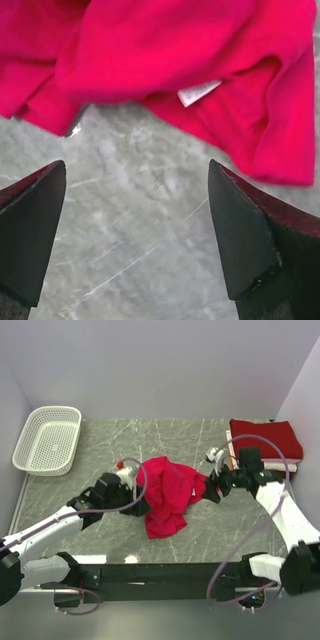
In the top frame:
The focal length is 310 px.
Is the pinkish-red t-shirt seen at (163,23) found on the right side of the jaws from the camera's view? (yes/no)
yes

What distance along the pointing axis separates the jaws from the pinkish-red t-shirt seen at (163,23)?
5.2in

